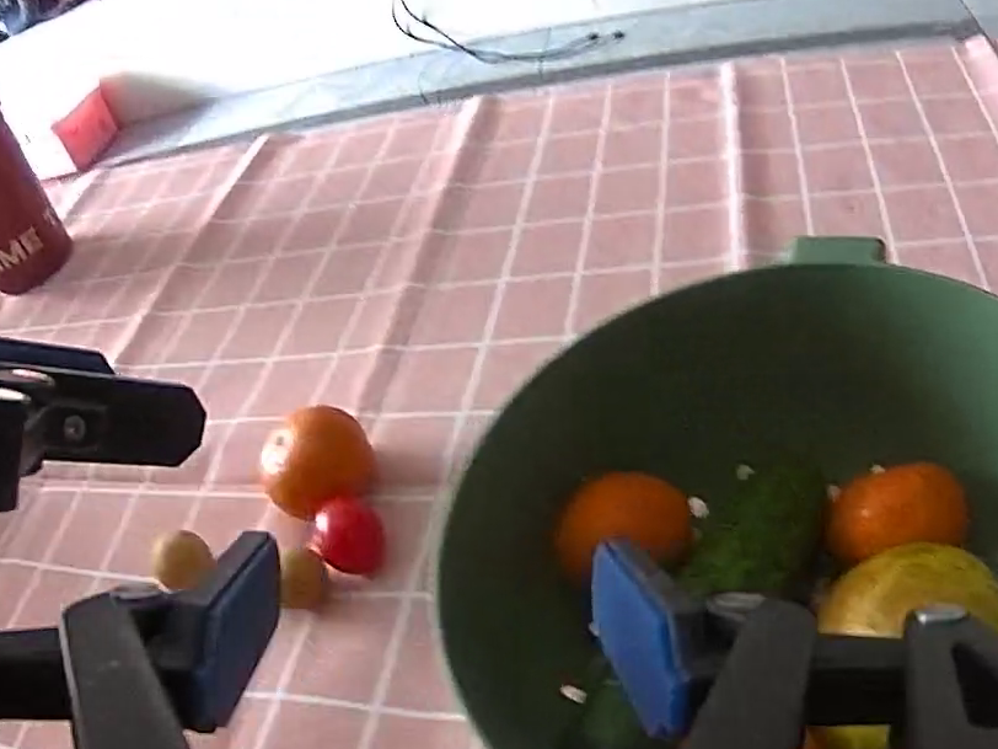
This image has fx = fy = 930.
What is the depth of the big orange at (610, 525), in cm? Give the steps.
True span ≈ 4.1 cm
Edges: (555, 535), (689, 512)
Apparent span = √((689 − 555)² + (535 − 512)²) = 136 px
Distance from the camera = focal length × true span / apparent span = 930 × 4.1 / 136 = 28.0 cm
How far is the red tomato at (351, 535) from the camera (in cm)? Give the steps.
True span ≈ 2.8 cm
Edges: (312, 527), (385, 543)
Apparent span = √((385 − 312)² + (543 − 527)²) = 75 px
Distance from the camera = focal length × true span / apparent span = 930 × 2.8 / 75 = 34.7 cm
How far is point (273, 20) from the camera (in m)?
1.829
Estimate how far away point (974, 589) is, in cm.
19.8
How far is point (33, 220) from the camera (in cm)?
61.7
